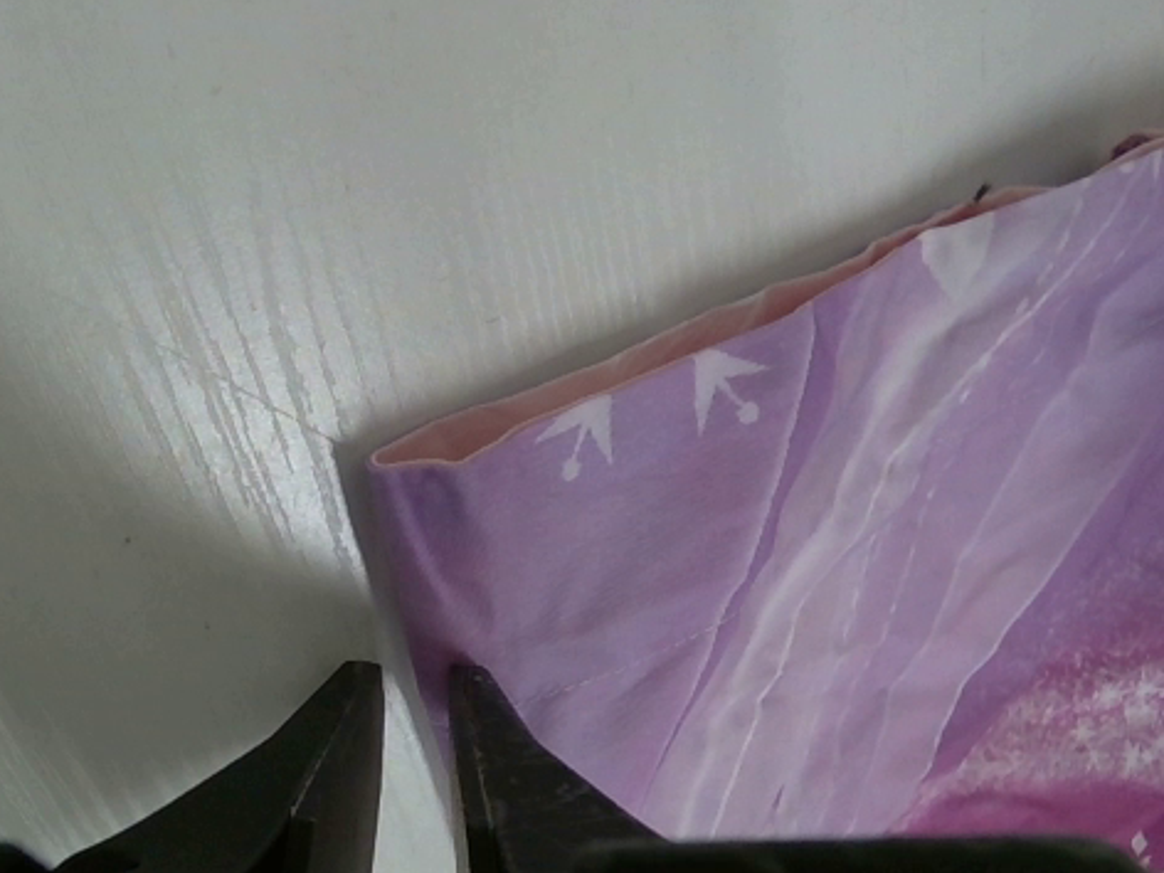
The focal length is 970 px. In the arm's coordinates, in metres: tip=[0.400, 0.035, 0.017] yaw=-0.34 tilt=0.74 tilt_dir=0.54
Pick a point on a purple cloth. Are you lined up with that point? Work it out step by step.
Purple cloth: at (874, 568)
Going straight down, the gripper lands at: (402, 676)
Error right in the picture ≈ 0.102 m
Error up in the picture ≈ 0.002 m
Picture right, in the arm's axes = (cos(yaw), sin(yaw)) = (cos(-0.34), sin(-0.34)) = (0.943, -0.333)
Picture up, in the arm's axes = (-sin(yaw), cos(yaw)) = (0.333, 0.943)
Move = error right × picture right + error up × picture up = 0.102 × (0.943, -0.333) + 0.002 × (0.333, 0.943) = (0.097, -0.032) m
Goal = tip + move = (0.400, 0.035) + (0.097, -0.032) = (0.497, 0.003) m
Length of the move = √(0.097² + (-0.032)²) = 0.102 m
Lined up (within 0.02 m)? 0.102 ≥ 0.02, so no
